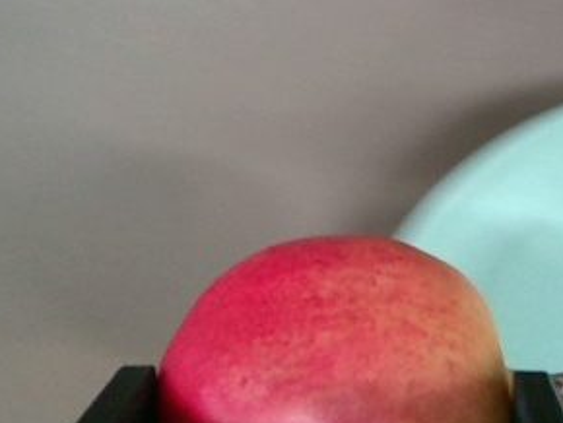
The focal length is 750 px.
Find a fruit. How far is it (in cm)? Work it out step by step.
Position in the image: (334, 379)
Edge pixels: (162, 412), (507, 412)
Span in pixels = 507 − 162 = 345 px
True span ≈ 6.5 cm
Distance = focal length × true span / span in pixels = 750 × 6.5 / 345 = 14.1 cm
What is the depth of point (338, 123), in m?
0.273
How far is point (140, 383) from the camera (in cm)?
14.4
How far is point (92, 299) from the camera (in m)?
0.284
